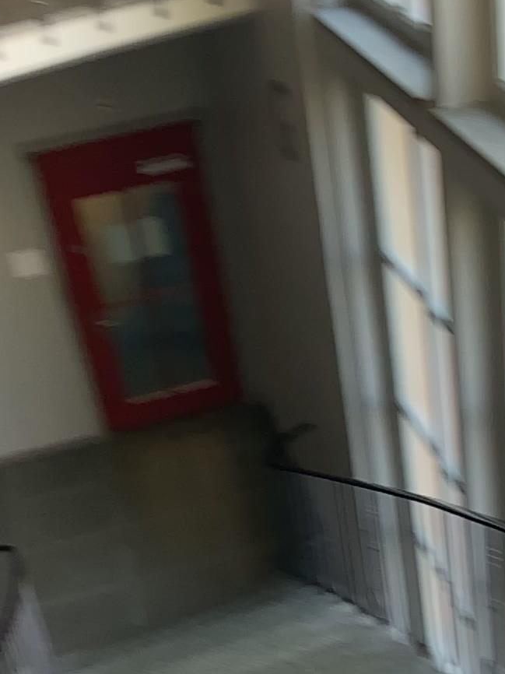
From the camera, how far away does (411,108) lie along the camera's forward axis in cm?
457

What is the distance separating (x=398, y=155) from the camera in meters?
5.00

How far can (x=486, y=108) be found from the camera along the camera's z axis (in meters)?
4.11

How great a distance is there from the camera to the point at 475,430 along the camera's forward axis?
4942mm

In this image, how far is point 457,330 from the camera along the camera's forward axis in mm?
4893
